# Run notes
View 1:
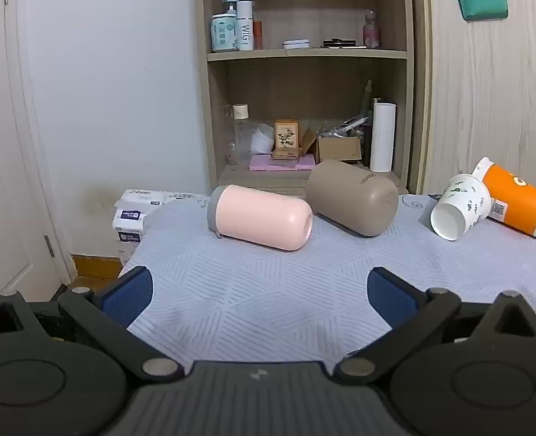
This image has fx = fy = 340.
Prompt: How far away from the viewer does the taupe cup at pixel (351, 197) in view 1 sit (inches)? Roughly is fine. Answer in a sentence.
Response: Along the camera's viewing axis, the taupe cup at pixel (351, 197) in view 1 is 15 inches out.

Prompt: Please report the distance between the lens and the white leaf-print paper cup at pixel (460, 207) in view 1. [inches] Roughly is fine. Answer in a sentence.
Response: The estimated depth of the white leaf-print paper cup at pixel (460, 207) in view 1 from the camera is 14 inches.

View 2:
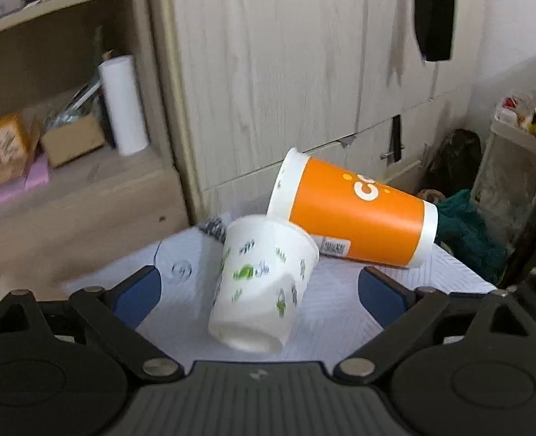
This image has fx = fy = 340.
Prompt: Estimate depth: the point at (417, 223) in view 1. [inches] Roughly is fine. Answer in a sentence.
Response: The z-distance from the camera to the point at (417, 223) in view 1 is 17 inches.

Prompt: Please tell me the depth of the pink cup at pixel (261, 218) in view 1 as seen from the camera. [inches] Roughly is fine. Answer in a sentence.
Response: The depth of the pink cup at pixel (261, 218) in view 1 is 15 inches.

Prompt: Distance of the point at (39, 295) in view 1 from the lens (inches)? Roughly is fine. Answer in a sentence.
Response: From where the picture was taken, the point at (39, 295) in view 1 is about 48 inches away.

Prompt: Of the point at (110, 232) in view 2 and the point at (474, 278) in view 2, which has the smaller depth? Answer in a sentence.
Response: Of the point at (110, 232) in view 2 and the point at (474, 278) in view 2, the one in front from the camera's view is the point at (474, 278) in view 2.

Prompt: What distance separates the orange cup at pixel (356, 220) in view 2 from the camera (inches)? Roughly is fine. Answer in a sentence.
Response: The camera depth at the orange cup at pixel (356, 220) in view 2 is 10 inches.

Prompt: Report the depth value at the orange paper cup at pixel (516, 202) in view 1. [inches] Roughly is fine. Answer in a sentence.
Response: The estimated depth of the orange paper cup at pixel (516, 202) in view 1 from the camera is 15 inches.

